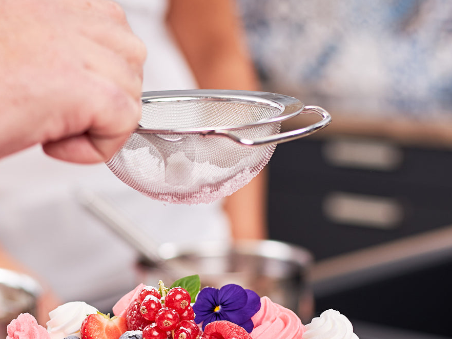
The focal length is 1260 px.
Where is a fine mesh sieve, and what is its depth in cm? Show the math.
Position in the image: (206, 142)
Edges: (111, 170), (322, 109)
Apparent size = sqrt((322 - 111)^2 + (170 - 109)^2) = 220 px
True size ≈ 10.5 cm
Distance = focal length * true size / apparent size = 1260 * 10.5 / 220 = 60.1 cm
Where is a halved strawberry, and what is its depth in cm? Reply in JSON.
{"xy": [101, 334], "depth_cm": 57.8}
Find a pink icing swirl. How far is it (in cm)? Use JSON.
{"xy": [275, 330], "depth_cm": 58.2}
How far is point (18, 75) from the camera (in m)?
0.48
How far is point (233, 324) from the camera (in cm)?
57.5
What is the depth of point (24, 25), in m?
0.48
